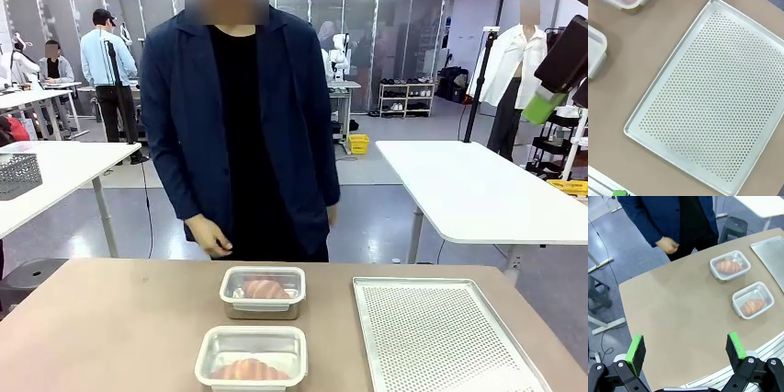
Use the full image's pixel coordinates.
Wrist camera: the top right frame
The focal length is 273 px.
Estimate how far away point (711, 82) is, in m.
0.646
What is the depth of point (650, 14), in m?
0.638
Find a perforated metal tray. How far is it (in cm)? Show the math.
Pixel: (720, 93)
Endpoints: (677, 166), (762, 27)
Span in the image = √((762 - 677)² + (166 - 27)²) = 163 px
Actual span ≈ 40.7 cm
Distance from the camera = focal length · actual span / span in the image = 273 · 40.7 / 163 = 68.2 cm
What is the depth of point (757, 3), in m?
0.669
